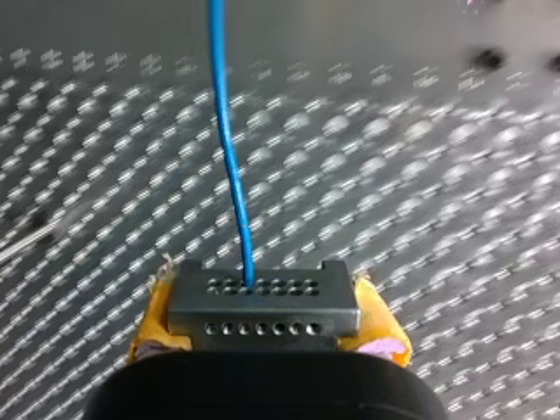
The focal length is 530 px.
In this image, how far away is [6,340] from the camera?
38.4 centimetres

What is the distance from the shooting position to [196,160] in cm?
29.3

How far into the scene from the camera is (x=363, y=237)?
0.29 metres

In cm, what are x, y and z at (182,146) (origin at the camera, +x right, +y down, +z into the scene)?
(-5.4, -3.6, 29.2)

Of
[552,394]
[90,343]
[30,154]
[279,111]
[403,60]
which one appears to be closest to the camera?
[403,60]

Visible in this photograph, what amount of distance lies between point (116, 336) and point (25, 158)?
13.2 cm

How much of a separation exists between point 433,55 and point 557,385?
0.19m

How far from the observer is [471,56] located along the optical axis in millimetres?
244

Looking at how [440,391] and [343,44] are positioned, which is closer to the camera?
[343,44]

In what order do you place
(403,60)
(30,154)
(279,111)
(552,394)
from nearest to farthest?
(403,60)
(279,111)
(552,394)
(30,154)

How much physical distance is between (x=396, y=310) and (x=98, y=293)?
0.629ft

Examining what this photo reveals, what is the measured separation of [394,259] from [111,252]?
0.574 feet

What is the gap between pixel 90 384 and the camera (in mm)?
378

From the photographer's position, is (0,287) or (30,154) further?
(0,287)

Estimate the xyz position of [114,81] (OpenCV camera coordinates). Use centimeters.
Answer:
(-9.0, -7.0, 28.7)

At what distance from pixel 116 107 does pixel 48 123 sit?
47mm

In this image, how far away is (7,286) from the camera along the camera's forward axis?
0.36 meters

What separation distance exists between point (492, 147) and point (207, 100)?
14.4 centimetres

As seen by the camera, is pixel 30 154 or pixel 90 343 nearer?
pixel 30 154

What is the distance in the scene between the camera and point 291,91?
0.878 feet

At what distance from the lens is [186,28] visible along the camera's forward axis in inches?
10.54

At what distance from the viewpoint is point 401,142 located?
0.27 m

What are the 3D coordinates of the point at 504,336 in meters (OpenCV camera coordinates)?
(0.121, 0.069, 0.291)
